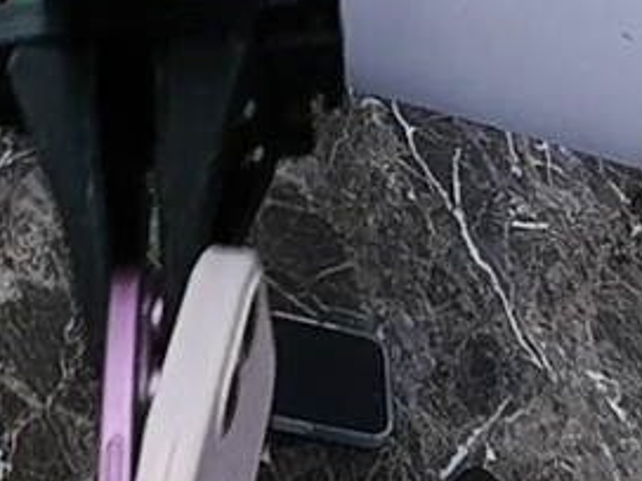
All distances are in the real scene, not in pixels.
| measured distance the spot at pixel <414, 298> to the spot at pixel <83, 272> | 37.3 cm |
| distance from the spot at pixel <407, 335> to the spot at pixel <371, 69> | 32.3 cm |
| depth reading for the spot at pixel <362, 251> | 54.0 cm |
| farther target (the spot at pixel <107, 446>, the spot at pixel <20, 196>) | the spot at pixel <20, 196> |
| viewer distance to the spot at pixel <83, 272> | 17.1 cm |
